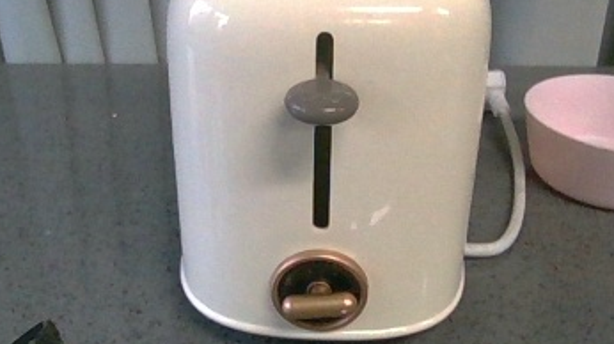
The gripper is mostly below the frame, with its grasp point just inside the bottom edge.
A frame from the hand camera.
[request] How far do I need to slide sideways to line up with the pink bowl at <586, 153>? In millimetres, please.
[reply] 162 millimetres right
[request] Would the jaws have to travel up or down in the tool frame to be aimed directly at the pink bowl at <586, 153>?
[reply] down
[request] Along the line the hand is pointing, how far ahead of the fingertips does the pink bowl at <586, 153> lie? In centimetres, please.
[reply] 27.3 centimetres
